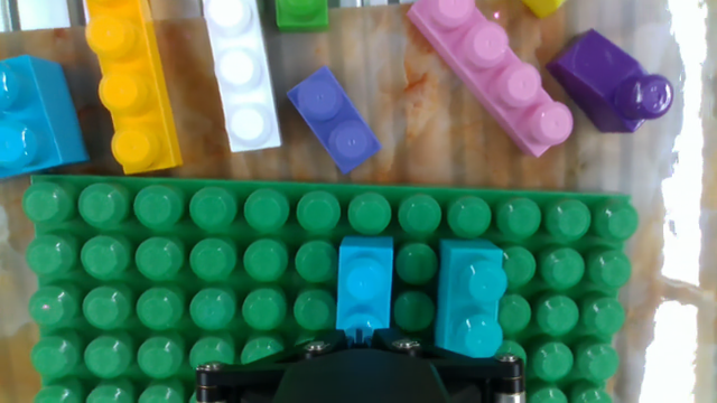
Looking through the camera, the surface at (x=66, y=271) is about 31.1 centimeters away.
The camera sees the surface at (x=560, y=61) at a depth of 32.8 centimeters.
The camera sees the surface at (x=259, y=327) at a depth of 31.8 centimeters.
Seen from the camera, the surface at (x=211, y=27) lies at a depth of 29.5 centimeters.
